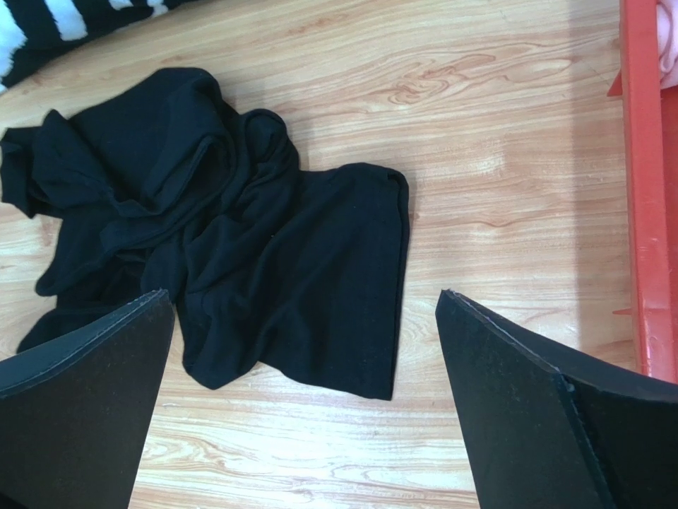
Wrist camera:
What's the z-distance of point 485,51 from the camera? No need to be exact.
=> Roughly 0.35 m from the viewpoint.
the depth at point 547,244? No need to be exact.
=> Point 547,244 sits about 0.32 m away.
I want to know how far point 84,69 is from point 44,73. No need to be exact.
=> I'd say 0.06 m.
